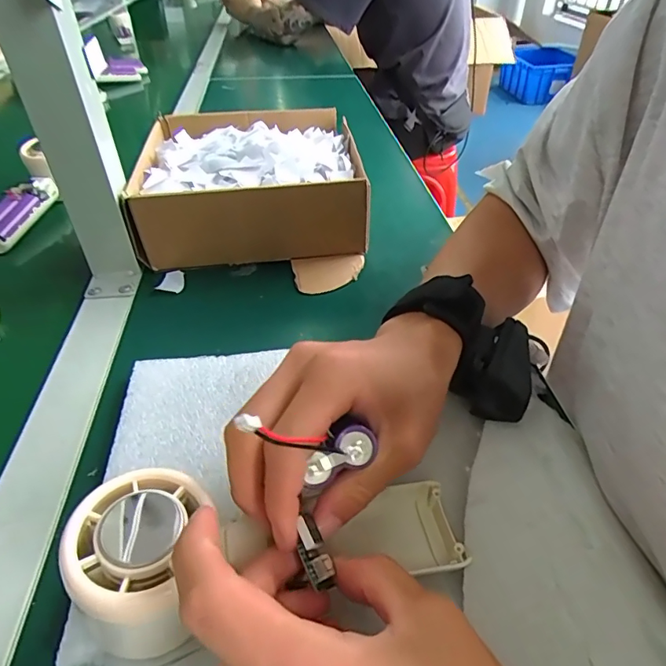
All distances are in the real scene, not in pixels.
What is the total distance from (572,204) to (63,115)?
34.5cm

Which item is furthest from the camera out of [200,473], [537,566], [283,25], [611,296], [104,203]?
[283,25]

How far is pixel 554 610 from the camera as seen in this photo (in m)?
0.194

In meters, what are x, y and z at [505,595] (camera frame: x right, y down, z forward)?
(0.073, 0.112, 0.201)

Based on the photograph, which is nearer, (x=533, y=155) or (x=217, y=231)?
(x=533, y=155)

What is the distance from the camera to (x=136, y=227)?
394 mm

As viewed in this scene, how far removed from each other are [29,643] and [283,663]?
0.514 ft

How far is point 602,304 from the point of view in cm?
24.4

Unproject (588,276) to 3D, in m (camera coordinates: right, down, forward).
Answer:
(0.154, -0.034, 0.286)

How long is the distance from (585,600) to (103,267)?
1.333 feet

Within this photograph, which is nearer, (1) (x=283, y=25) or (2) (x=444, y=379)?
(2) (x=444, y=379)

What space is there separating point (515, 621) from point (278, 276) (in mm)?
308

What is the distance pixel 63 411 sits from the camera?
0.297m

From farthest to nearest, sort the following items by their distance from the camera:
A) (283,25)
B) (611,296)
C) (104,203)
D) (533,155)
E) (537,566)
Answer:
(283,25), (104,203), (533,155), (611,296), (537,566)

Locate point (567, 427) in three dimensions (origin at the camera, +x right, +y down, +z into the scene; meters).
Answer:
(0.138, 0.056, 0.280)

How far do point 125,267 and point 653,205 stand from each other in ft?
1.248

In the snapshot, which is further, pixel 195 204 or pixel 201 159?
pixel 201 159

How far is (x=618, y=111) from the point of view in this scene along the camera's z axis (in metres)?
0.254

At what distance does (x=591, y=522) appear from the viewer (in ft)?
0.735

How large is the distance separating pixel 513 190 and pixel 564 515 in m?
0.230

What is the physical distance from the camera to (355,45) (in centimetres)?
149.1

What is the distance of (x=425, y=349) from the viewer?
244 mm

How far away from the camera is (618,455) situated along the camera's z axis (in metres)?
0.214
